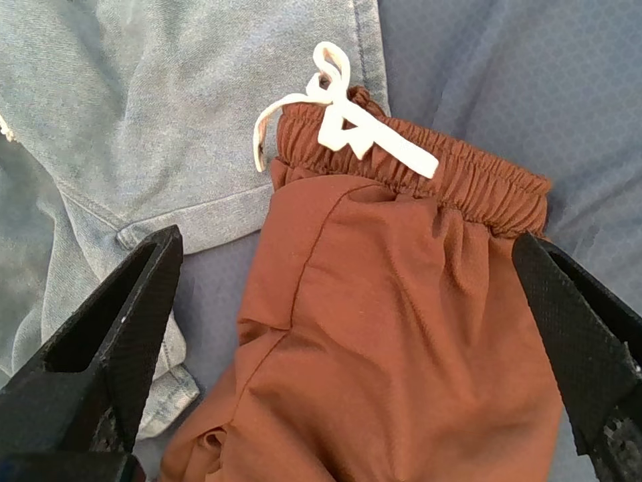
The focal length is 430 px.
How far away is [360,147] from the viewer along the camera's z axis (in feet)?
0.763

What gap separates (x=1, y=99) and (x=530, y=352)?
424 mm

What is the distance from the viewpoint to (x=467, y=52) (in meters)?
0.288

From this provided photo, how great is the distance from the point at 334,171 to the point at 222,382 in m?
0.186

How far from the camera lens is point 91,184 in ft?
1.122

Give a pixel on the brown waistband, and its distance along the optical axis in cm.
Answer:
[465, 183], 23.3 cm

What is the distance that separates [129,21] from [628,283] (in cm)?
40.0

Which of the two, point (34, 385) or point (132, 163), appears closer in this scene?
point (34, 385)

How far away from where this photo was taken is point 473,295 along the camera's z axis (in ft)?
0.834

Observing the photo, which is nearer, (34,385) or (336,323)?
(34,385)

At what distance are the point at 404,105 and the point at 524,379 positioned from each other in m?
0.199

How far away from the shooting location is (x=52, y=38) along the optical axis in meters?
0.331

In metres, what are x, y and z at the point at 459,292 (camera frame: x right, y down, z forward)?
(0.081, 0.030, 0.253)

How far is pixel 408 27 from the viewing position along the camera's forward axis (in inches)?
11.83

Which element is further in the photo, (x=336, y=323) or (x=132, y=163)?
(x=132, y=163)

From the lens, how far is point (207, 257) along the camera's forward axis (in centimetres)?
34.7

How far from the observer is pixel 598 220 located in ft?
0.877

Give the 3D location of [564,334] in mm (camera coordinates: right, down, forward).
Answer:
(51, 20, 90)
